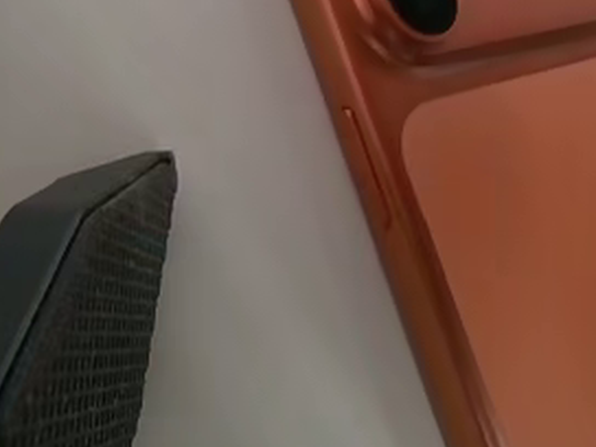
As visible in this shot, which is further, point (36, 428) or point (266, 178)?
point (266, 178)

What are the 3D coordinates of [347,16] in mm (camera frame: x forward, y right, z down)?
(114, 7, -28)

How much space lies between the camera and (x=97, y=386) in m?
0.08

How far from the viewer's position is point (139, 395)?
9.4cm

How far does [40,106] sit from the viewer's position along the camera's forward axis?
99 millimetres

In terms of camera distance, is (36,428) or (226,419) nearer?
(36,428)

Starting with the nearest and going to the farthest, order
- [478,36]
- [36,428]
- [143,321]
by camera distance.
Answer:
[36,428]
[143,321]
[478,36]

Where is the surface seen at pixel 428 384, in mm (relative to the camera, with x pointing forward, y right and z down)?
(117, 17, 21)

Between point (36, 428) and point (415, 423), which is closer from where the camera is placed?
point (36, 428)

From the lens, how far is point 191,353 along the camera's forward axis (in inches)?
4.02

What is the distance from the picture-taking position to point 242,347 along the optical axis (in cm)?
10.6

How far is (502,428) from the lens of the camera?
114mm

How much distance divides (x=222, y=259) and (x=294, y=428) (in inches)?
0.86

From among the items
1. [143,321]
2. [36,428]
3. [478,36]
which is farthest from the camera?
[478,36]

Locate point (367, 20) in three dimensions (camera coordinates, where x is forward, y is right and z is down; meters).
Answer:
(0.114, 0.009, -0.027)

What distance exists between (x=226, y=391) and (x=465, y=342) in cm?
3.2

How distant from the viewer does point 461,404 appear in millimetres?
114

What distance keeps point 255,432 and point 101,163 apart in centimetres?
3.6

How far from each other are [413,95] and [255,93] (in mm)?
22

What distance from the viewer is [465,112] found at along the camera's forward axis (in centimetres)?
12.4

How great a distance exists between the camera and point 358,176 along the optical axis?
11.8cm

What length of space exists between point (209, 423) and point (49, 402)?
0.04 m

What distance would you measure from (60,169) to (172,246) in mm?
16
